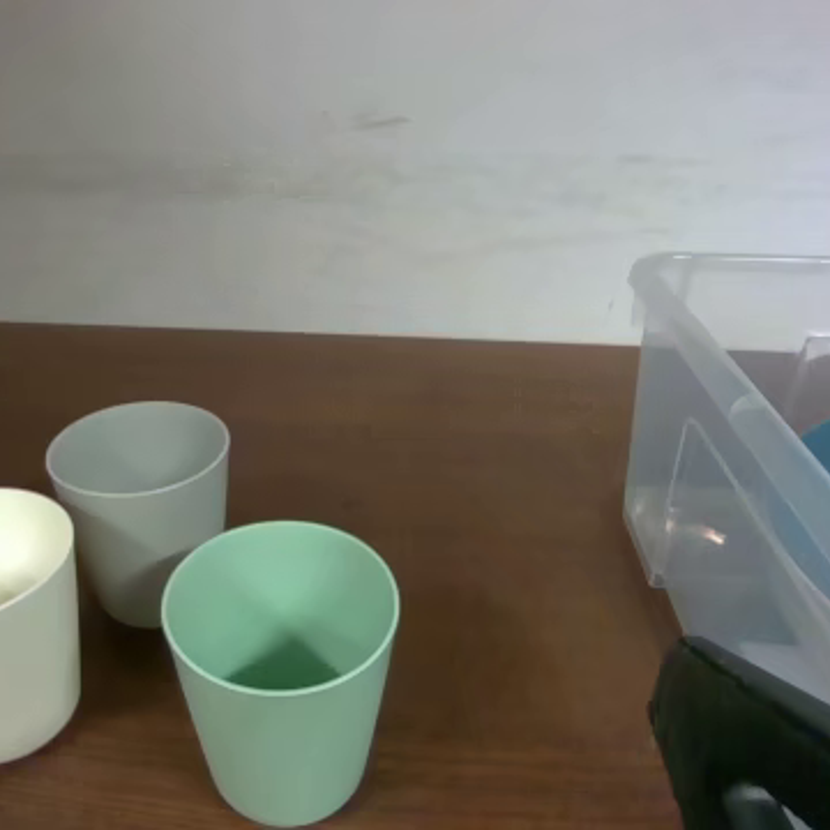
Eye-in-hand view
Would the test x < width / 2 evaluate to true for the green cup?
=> yes
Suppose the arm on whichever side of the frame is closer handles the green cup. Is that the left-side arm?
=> yes
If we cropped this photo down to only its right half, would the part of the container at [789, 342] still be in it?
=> yes
